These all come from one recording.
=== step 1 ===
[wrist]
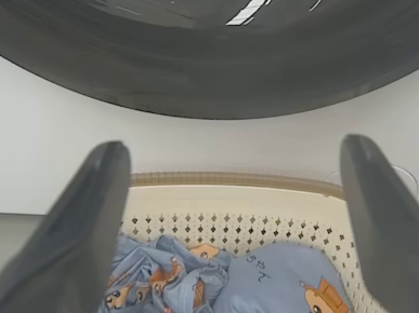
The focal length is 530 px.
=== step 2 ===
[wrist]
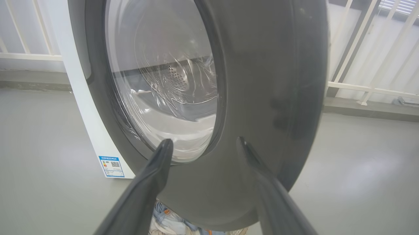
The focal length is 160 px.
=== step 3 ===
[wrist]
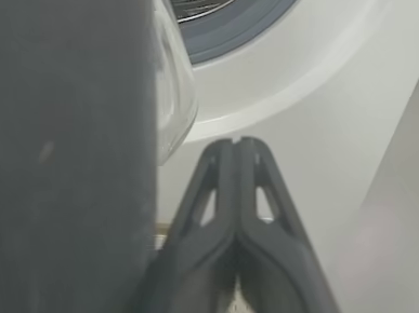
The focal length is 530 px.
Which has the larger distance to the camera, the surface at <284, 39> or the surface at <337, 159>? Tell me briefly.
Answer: The surface at <337, 159> sits farther back.
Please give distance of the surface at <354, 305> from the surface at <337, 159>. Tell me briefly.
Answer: Around 23.9 centimetres.
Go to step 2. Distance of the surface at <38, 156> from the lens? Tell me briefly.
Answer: The camera is 63.3 centimetres from the surface at <38, 156>.
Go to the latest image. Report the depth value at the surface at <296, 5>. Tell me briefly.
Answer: I'd estimate 46.0 centimetres.
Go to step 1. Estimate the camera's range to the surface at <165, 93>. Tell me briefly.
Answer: I'd say 39.7 centimetres.
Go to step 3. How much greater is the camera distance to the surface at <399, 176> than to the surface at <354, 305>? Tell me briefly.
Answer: Estimated 22.0 centimetres.
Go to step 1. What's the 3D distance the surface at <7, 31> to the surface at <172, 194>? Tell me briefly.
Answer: ~20.3 centimetres
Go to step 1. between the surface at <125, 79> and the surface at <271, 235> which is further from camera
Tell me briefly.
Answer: The surface at <271, 235>, I'd say.
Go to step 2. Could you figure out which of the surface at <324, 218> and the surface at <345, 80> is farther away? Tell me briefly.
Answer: The surface at <345, 80> lies farther out.
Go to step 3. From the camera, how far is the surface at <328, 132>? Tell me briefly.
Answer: Looks like 53.4 centimetres.
